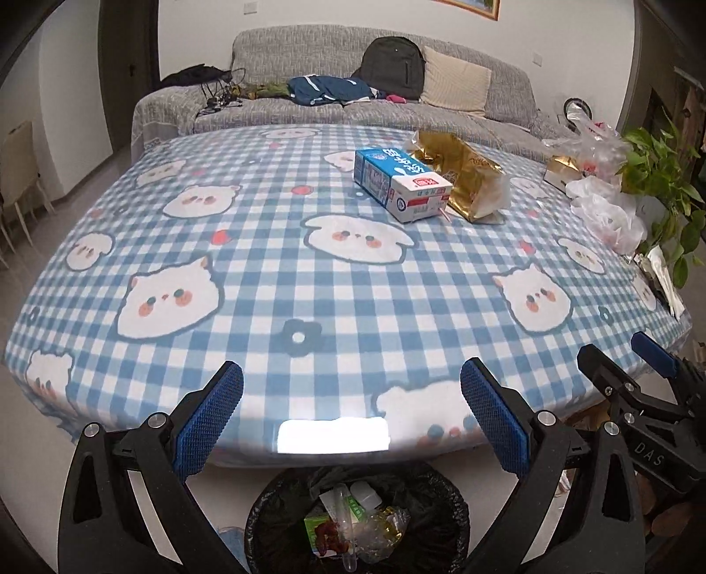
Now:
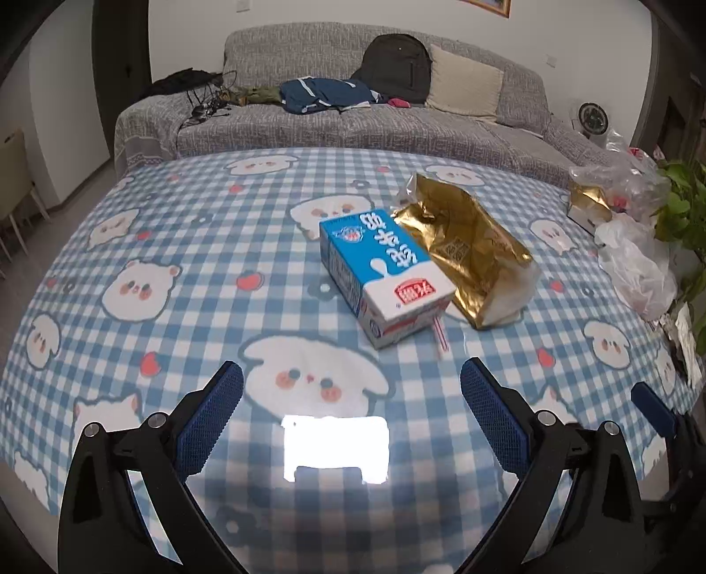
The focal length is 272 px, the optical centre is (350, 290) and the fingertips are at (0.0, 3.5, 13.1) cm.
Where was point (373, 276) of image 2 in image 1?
[397, 173]
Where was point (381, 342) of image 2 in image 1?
[404, 218]
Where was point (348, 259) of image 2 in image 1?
[379, 165]
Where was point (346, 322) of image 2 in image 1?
[378, 210]
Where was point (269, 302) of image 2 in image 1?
[319, 199]
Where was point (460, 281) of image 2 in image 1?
[455, 195]
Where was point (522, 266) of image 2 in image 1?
[496, 173]
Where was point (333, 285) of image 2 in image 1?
[365, 193]
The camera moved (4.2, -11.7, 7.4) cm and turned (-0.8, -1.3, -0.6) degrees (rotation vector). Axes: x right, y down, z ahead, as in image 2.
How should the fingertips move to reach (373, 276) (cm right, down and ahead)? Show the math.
In image 1: (397, 173)
Lens distortion: too large to triangulate
Depth by eye: about 19.2 cm
Right of the camera = (x - centre x) * depth / focal length = (373 - 350) * 19.2 / 272 = 1.6 cm
Down from the camera = (y - centre y) * depth / focal length = (276 - 290) * 19.2 / 272 = -1.0 cm
From the fingertips = (right, down, depth) - fingertips = (1.6, -1.0, 19.2) - (0.0, 3.5, 13.1) = (1.6, -4.5, 6.1) cm
If I closed now, would that point be between the fingertips? no
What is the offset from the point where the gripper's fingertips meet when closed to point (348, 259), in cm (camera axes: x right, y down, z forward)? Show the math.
In image 1: (379, 165)
Lens distortion: too large to triangulate
Depth by eye: about 20.0 cm
Right of the camera = (x - centre x) * depth / focal length = (348 - 350) * 20.0 / 272 = -0.1 cm
Down from the camera = (y - centre y) * depth / focal length = (259 - 290) * 20.0 / 272 = -2.3 cm
From the fingertips = (right, down, depth) - fingertips = (-0.1, -2.3, 20.0) - (0.0, 3.5, 13.1) = (-0.1, -5.8, 6.9) cm
If I closed now, would that point be between the fingertips? no
